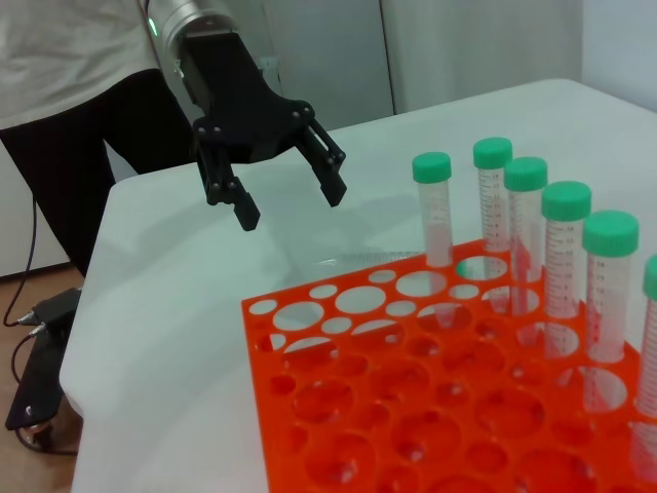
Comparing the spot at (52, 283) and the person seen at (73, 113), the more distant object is the spot at (52, 283).
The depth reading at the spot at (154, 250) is 24 inches.
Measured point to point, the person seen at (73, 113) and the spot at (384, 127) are 27 inches apart.
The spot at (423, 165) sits 13 inches from the camera.
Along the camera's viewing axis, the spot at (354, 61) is 85 inches out.
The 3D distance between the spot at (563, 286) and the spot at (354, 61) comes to 78 inches.
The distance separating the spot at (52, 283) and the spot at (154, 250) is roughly 75 inches.
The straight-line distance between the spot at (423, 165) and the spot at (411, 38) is 66 inches.
